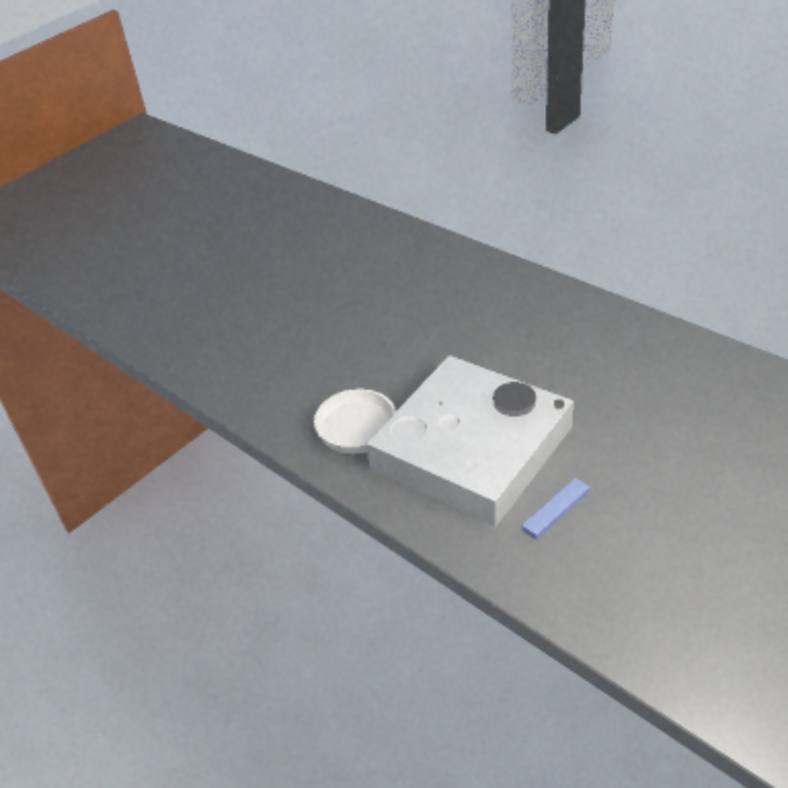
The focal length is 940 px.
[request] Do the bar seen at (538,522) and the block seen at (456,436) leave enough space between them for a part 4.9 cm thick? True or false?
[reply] False
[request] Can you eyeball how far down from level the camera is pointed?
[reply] 43°
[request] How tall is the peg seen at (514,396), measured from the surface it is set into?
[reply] 1.0 cm
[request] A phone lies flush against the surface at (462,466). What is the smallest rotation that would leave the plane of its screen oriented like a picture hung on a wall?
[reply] 90°
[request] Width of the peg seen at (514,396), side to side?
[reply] 5.3 cm
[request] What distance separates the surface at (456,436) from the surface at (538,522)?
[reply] 14.5 cm
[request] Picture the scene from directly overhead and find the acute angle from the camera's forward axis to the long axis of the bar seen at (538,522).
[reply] 50°
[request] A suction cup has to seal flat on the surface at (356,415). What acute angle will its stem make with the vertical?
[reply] 0°
